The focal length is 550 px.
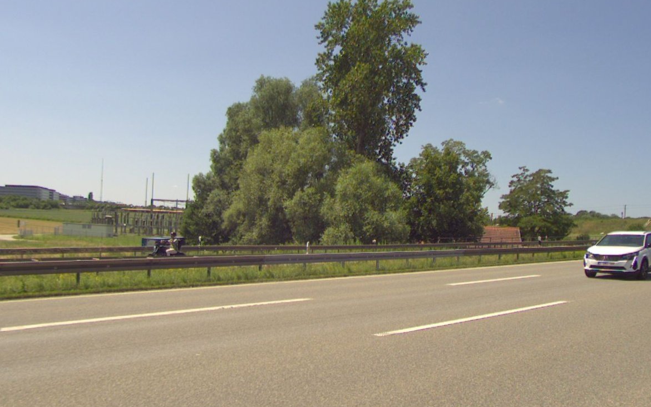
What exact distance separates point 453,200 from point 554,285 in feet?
157

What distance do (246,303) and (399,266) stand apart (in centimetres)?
1198

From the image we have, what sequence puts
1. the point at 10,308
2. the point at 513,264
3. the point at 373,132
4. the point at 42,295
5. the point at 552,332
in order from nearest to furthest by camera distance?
1. the point at 552,332
2. the point at 10,308
3. the point at 42,295
4. the point at 513,264
5. the point at 373,132

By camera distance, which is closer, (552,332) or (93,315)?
(552,332)

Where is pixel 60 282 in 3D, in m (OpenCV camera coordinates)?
(-6.58, 1.88, 13.15)

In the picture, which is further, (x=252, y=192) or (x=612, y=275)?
(x=252, y=192)

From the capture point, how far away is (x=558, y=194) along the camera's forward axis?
7950 centimetres

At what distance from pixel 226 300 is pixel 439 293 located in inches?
214

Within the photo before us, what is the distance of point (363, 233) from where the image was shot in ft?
162

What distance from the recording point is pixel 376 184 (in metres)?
53.0

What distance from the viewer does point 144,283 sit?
570 inches

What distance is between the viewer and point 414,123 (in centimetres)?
6231

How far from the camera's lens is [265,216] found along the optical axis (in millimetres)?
54146

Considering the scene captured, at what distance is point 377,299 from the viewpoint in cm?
1254

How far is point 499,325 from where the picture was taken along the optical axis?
910 cm

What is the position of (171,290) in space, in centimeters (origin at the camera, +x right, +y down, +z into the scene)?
(-395, 213, 1375)

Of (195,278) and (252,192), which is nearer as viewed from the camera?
(195,278)

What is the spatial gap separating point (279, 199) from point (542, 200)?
1695 inches

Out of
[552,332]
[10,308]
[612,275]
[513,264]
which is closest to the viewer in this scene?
[552,332]

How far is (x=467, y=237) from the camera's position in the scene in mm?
65296

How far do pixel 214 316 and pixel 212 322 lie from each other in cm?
55

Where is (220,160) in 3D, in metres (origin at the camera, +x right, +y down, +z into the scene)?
(-13.99, -5.44, 72.44)

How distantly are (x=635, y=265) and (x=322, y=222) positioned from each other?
35044 millimetres
